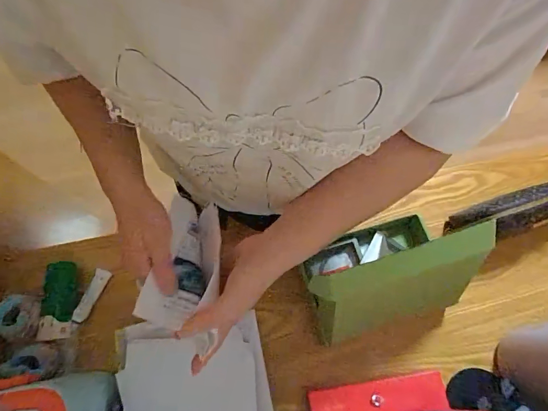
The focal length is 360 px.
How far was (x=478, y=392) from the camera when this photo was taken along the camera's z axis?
456mm

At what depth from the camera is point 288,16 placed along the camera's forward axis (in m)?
0.217

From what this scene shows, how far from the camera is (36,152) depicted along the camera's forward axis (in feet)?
2.716

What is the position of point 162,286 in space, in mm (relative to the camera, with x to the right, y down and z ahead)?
(-107, 79, 348)

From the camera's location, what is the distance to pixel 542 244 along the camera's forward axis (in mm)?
575

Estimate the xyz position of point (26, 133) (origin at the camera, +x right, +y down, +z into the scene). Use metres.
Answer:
(-0.550, -0.160, 0.802)

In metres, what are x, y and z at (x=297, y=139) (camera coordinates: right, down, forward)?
(0.019, -0.054, 0.294)

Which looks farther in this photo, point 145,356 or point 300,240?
point 145,356

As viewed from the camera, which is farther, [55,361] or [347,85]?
[55,361]

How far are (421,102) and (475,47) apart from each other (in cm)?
5.2

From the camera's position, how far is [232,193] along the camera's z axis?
1.378ft

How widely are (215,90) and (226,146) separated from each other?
64 millimetres

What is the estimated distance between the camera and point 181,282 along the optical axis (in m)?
0.363

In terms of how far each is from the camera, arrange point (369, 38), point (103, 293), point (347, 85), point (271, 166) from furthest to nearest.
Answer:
point (103, 293) → point (271, 166) → point (347, 85) → point (369, 38)

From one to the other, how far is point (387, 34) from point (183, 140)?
17.6 centimetres

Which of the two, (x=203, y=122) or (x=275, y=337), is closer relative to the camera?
(x=203, y=122)

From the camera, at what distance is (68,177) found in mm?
940

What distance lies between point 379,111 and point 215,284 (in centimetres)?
21.5

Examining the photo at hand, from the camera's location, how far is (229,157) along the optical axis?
34.1 cm

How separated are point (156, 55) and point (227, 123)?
0.069 metres

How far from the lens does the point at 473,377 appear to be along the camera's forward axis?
18.81 inches

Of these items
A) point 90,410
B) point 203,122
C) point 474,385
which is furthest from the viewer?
point 474,385

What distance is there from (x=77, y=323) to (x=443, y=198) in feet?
1.924
